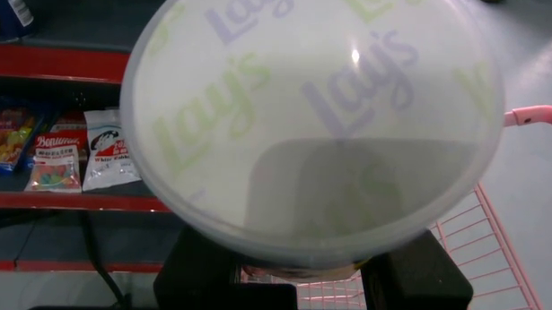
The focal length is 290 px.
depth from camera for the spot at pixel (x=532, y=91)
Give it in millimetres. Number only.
2112
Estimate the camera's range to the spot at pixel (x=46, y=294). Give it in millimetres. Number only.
974
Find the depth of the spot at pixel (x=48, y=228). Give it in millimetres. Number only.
1021
